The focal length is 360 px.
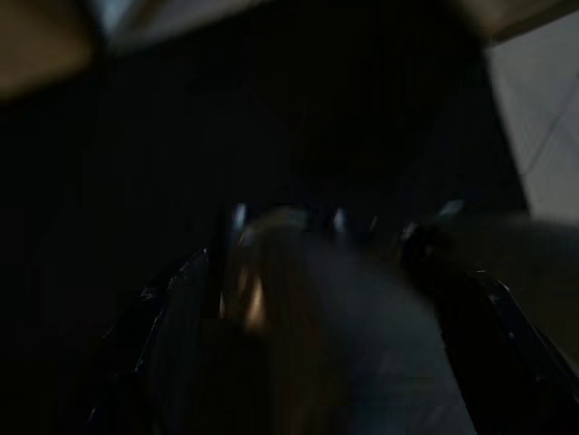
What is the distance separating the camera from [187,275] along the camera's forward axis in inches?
3.77

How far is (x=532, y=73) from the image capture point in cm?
82.5

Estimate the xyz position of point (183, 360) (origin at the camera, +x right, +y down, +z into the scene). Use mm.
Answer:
(-24, 32, 84)

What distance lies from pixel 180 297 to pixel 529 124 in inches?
38.22

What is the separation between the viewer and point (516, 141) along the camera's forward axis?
2.687 ft

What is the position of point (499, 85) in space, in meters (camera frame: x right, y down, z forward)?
(0.471, -0.299, 0.801)

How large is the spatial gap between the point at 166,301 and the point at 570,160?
1070mm

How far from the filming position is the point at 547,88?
2.754 feet

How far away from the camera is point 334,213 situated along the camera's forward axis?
2.165 ft

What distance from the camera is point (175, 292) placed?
8.7 cm

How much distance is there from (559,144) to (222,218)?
0.817 meters

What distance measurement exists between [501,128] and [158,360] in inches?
36.33

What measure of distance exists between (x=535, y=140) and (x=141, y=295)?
3.233 ft

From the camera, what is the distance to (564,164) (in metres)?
0.861

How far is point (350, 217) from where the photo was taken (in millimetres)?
670

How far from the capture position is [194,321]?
94 millimetres

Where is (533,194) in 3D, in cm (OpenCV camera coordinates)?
(57.0, -5.9, 83.7)

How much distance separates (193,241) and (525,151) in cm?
76.3
